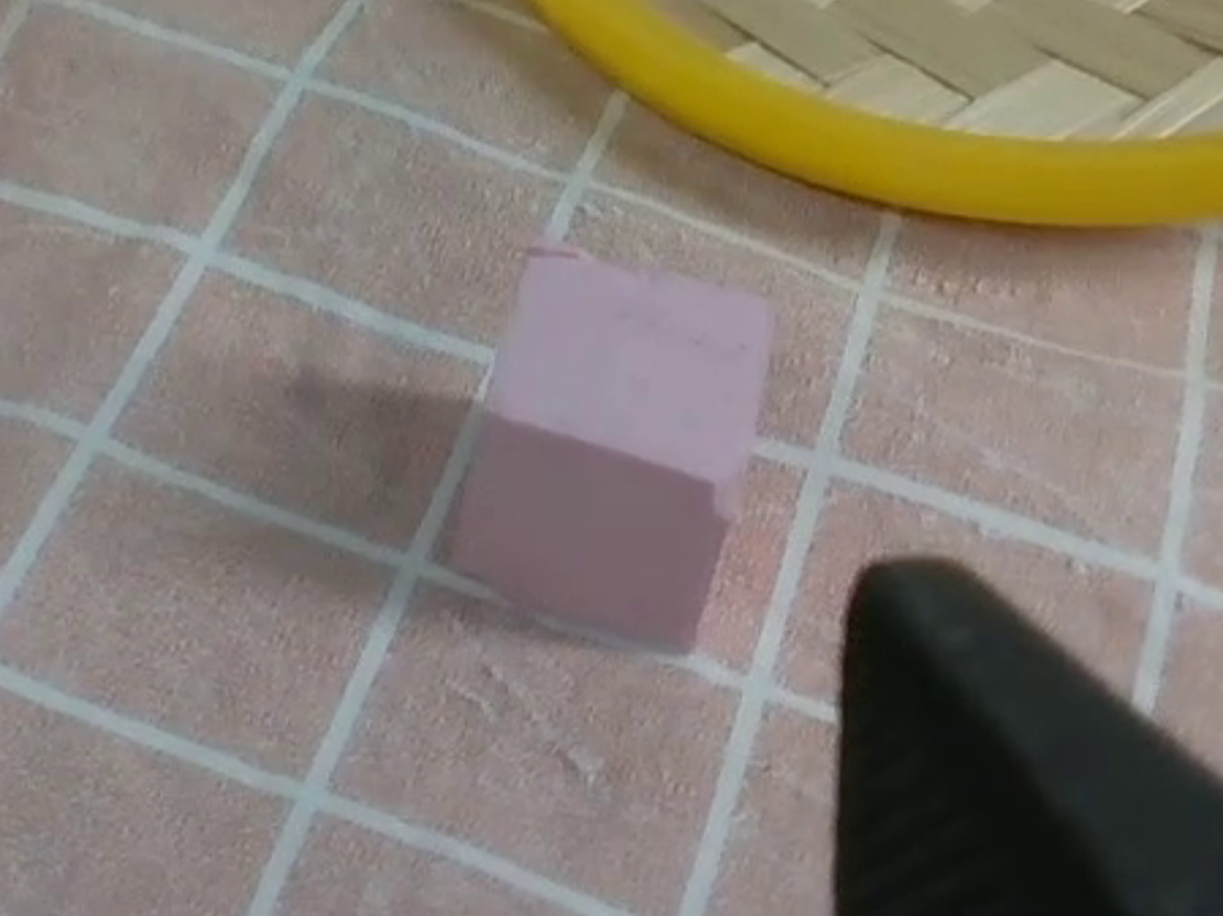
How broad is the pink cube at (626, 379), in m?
0.033 m.
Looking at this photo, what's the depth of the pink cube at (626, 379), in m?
0.318 m.
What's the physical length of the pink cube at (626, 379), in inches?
1.9 in.
